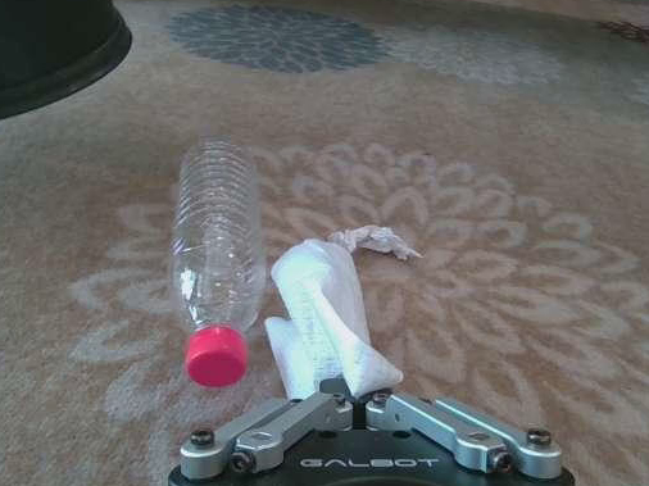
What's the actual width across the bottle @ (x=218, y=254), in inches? About 2.3 in across.
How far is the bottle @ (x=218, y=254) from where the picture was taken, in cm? Close to 31.2 cm.
